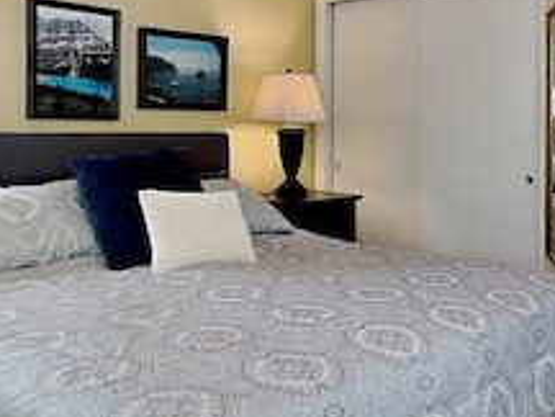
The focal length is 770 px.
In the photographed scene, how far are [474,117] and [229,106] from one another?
4.79 ft

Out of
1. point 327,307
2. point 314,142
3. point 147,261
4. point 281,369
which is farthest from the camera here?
point 314,142

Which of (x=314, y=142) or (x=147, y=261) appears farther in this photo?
(x=314, y=142)

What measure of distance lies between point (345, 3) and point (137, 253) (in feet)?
9.18

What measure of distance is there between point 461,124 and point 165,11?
5.96ft

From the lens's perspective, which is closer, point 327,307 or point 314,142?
point 327,307

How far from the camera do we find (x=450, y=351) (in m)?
1.96

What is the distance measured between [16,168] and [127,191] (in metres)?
0.73

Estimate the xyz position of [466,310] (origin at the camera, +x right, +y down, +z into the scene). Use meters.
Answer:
(0.55, 0.29, 2.21)

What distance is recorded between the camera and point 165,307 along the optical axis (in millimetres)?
2258

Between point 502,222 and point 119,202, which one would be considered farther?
point 502,222

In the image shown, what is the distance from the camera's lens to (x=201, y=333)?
1.98 meters

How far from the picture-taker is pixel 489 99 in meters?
4.33

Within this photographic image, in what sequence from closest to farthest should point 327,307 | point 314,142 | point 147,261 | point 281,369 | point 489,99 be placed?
point 281,369 → point 327,307 → point 147,261 → point 489,99 → point 314,142

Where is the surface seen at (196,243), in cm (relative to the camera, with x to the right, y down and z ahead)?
(-29, 12, 289)

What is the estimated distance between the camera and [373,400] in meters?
1.71

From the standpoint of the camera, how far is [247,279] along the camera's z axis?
8.60 feet

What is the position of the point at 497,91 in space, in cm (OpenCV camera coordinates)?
(126, -67, 429)

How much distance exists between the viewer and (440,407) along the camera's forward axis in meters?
1.86

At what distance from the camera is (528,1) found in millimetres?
4105

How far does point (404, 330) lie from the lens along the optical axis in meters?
2.02

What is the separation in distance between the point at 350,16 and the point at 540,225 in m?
1.88

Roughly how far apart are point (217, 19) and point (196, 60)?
31 cm
